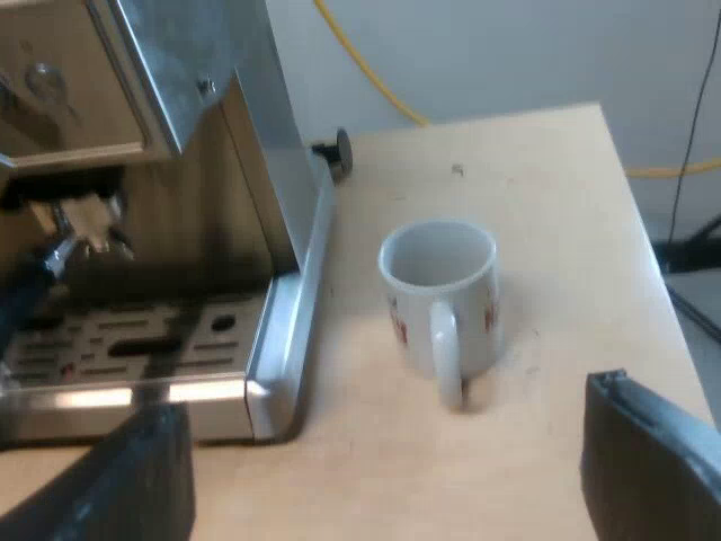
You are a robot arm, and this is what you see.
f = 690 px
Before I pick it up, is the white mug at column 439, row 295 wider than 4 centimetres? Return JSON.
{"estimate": true}
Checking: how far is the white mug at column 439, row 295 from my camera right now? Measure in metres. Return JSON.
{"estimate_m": 0.446}
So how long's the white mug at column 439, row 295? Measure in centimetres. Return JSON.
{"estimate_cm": 12.2}
